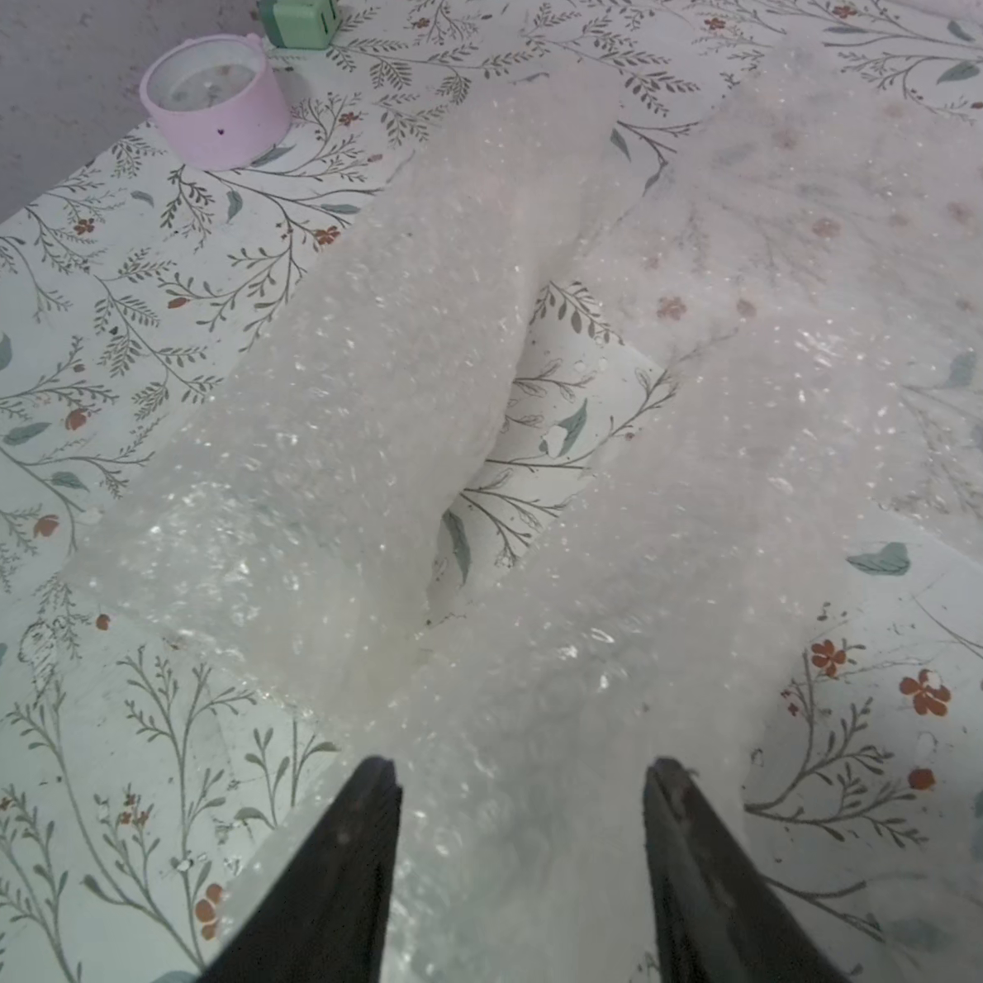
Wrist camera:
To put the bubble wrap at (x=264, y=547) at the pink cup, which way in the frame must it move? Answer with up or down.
up
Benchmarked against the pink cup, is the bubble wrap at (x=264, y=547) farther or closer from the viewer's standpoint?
closer
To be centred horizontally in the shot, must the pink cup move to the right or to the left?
right
